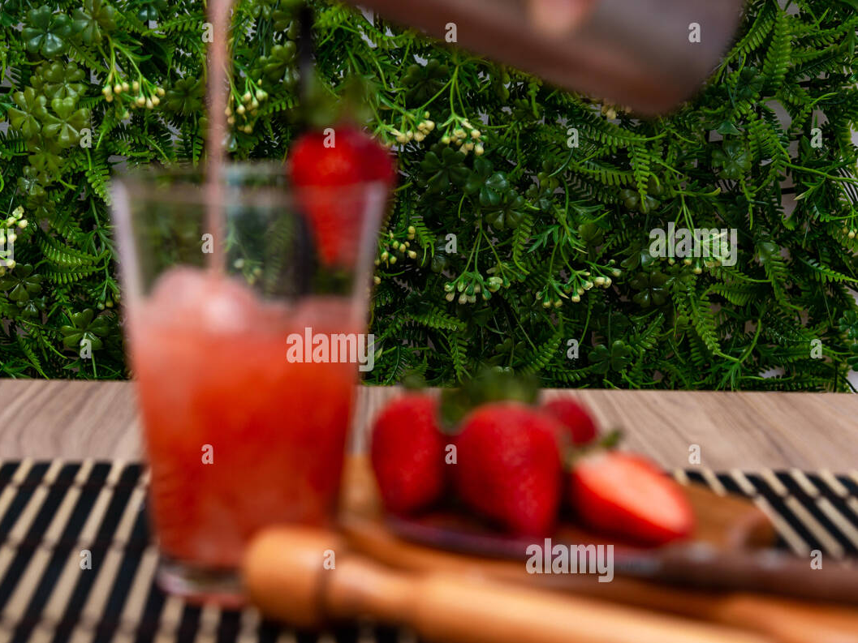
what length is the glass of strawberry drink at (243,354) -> about 14.4 centimeters
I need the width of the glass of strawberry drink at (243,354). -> about 7.7 centimeters
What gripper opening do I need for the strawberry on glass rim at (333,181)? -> about 3.4 centimeters
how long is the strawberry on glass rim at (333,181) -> about 4.9 centimeters
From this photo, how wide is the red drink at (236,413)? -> about 6.7 centimeters
